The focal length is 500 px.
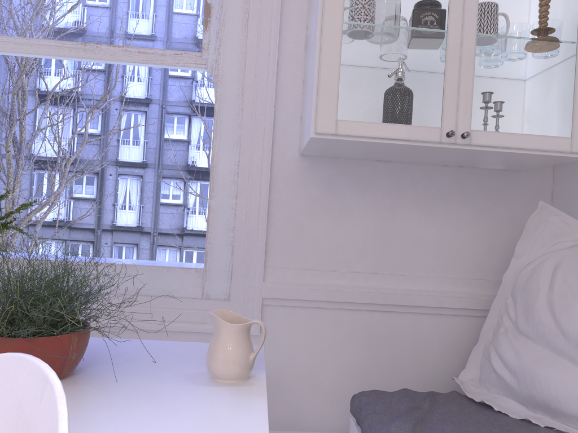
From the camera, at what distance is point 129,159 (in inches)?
198

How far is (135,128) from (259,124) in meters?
3.62

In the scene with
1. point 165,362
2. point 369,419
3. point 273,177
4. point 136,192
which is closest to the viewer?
point 165,362

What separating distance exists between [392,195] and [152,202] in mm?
3682

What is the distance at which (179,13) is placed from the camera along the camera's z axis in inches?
75.2

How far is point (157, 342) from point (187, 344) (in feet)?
0.29

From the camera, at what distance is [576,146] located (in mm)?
1442

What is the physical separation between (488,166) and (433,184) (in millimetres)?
198

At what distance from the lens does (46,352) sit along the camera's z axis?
1027 mm

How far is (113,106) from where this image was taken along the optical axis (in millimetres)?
5029

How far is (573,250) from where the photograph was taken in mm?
1530

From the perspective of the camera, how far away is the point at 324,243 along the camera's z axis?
179 cm

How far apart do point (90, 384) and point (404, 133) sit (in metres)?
1.02

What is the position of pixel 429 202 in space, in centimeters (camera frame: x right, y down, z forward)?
(51, -5, 182)

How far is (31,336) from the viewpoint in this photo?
107cm

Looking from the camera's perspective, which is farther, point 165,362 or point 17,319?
point 165,362

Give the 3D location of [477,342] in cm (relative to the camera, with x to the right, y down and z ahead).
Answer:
(65, 43, 172)

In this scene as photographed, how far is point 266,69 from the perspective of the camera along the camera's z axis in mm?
1777

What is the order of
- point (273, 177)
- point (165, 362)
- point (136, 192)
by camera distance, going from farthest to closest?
1. point (136, 192)
2. point (273, 177)
3. point (165, 362)

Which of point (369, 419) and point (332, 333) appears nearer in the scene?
point (369, 419)

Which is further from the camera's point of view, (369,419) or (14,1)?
(14,1)

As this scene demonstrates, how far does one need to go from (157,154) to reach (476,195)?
3.84 metres

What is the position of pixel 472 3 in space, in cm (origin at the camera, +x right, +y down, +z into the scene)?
(52, -61, 142)
